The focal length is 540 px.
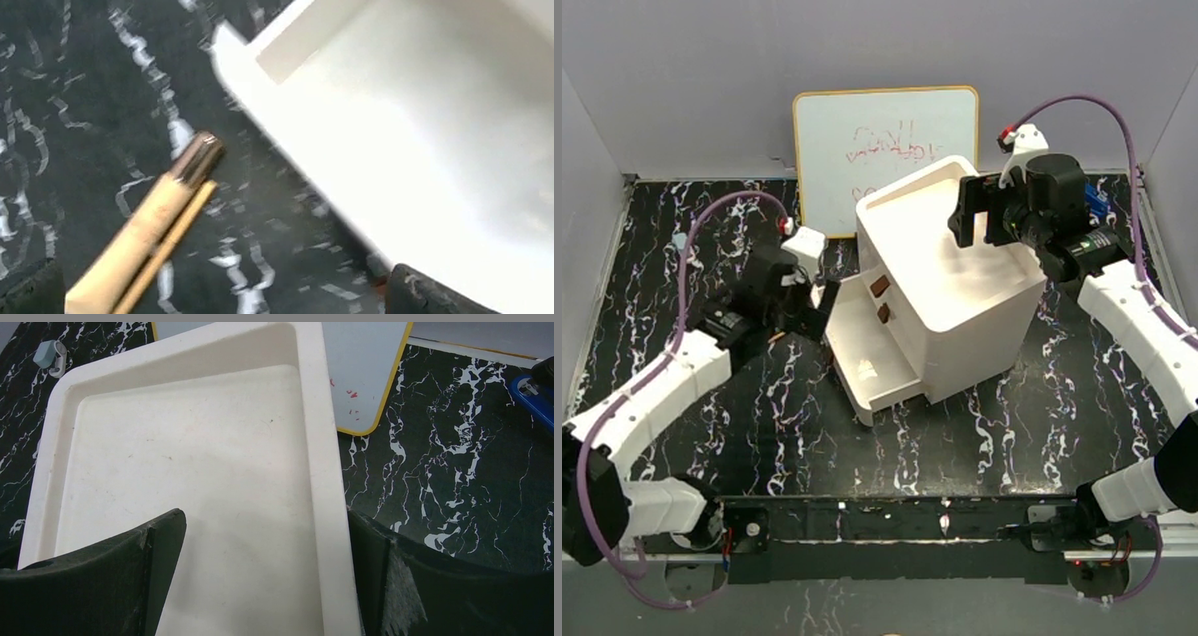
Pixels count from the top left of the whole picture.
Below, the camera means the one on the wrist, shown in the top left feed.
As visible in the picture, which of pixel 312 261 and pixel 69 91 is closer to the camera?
pixel 312 261

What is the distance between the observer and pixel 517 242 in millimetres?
276

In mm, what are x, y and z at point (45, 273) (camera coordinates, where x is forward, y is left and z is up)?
(127, 58, -29)

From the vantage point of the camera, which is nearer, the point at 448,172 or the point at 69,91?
the point at 448,172

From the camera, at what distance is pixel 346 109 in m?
0.286

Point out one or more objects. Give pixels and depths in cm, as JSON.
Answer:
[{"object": "gold-tan tube", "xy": [144, 227], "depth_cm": 27.5}, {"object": "open white drawer", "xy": [484, 151], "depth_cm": 28.3}, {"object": "thin gold-tan pencil", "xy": [133, 299], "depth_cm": 28.3}]

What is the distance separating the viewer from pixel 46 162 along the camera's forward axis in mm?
302

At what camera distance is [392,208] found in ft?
0.927

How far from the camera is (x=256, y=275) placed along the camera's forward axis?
0.937 feet

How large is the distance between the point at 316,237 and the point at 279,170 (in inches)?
1.61

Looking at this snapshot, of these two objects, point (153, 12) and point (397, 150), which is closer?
point (397, 150)

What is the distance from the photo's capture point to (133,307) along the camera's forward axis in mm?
285

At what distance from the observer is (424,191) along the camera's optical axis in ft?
0.926

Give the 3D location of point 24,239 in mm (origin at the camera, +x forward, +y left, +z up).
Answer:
(298, 147, -48)

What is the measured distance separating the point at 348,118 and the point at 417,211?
0.195 ft

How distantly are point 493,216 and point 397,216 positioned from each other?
48 mm

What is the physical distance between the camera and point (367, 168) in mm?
285
